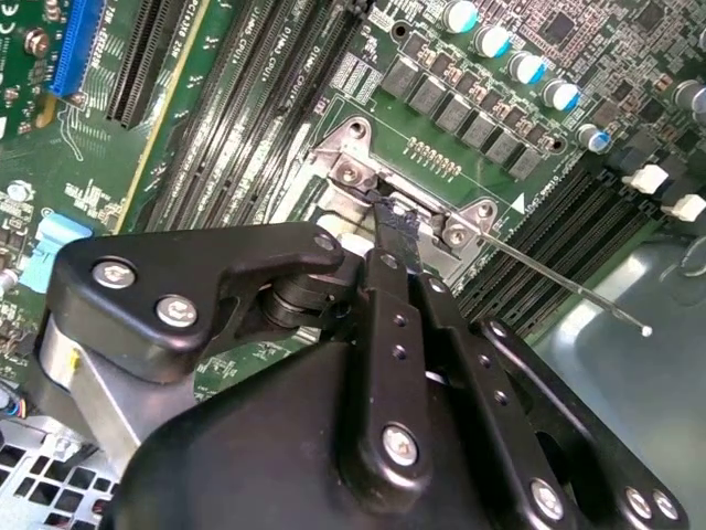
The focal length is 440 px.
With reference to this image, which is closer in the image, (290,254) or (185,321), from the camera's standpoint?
(185,321)

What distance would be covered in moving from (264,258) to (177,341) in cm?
3.2

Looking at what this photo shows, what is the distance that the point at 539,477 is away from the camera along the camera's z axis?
0.068 meters

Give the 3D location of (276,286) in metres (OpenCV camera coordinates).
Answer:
(-0.018, 0.006, 0.107)

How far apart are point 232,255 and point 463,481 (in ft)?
0.195

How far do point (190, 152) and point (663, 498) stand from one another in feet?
0.509

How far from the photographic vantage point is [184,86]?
0.117 metres

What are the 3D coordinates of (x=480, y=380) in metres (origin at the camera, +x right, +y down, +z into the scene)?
(0.026, 0.023, 0.086)

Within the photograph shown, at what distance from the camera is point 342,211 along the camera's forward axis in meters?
0.154

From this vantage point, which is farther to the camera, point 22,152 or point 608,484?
point 22,152

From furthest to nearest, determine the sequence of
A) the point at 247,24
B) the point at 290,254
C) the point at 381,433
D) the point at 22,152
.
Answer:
the point at 22,152, the point at 247,24, the point at 290,254, the point at 381,433

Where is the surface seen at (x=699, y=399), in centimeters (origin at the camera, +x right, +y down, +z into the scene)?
(10.7, 4.2, 13.3)

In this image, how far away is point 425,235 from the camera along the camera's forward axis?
0.523 feet

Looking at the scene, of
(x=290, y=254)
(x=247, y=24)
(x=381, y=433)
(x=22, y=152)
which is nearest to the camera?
(x=381, y=433)

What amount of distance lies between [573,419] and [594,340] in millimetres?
94

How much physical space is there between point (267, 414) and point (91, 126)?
0.130 meters

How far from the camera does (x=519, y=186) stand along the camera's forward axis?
0.157m

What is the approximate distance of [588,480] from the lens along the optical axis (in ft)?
0.280

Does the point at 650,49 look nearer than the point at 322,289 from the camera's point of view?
No

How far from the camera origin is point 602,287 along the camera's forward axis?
179mm

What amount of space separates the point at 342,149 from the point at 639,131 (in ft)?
0.323

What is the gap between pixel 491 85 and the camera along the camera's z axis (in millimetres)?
139

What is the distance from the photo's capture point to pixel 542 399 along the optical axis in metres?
0.102
